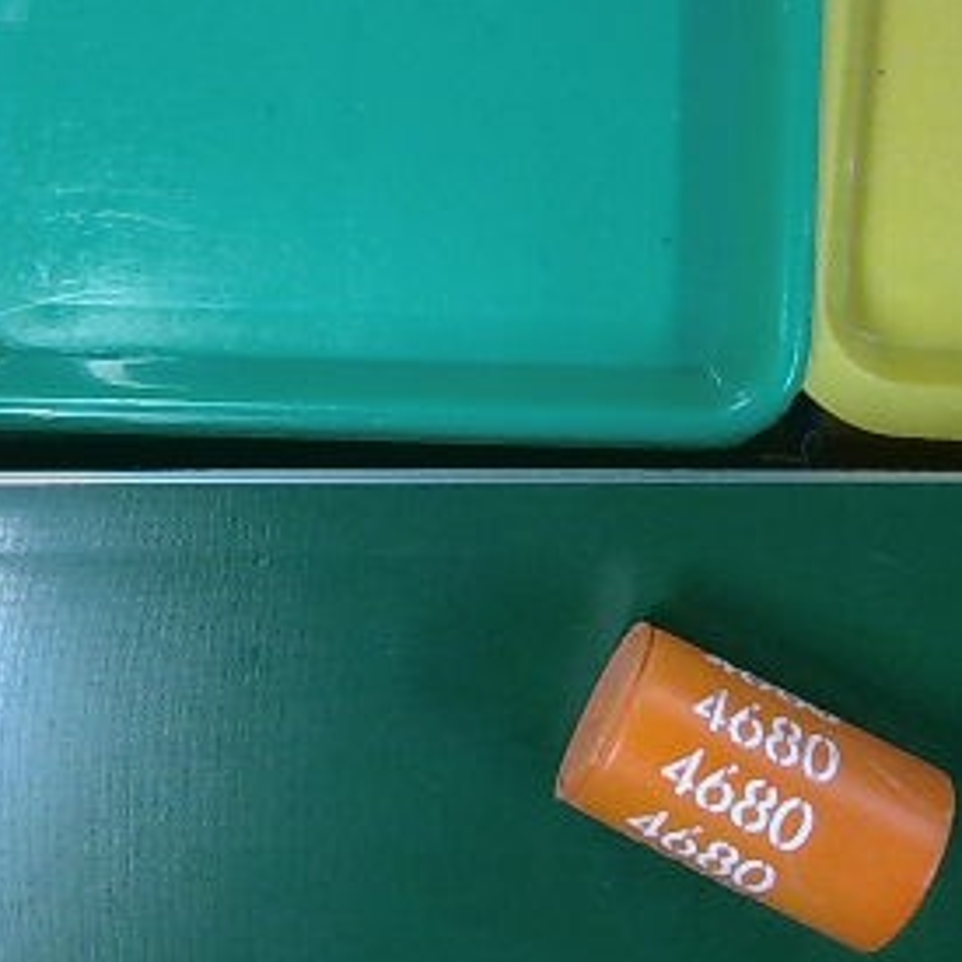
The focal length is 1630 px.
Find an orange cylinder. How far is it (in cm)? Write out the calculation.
Pixel: (704, 764)
Endpoints: (590, 706), (931, 876)
Apparent size = sqrt((931 - 590)^2 + (876 - 706)^2) = 381 px
Real size ≈ 8.6 cm
Depth = focal length * real size / apparent size = 1630 * 8.6 / 381 = 36.8 cm
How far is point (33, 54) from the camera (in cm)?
45.4
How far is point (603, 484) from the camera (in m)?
0.393
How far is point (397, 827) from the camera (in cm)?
40.1
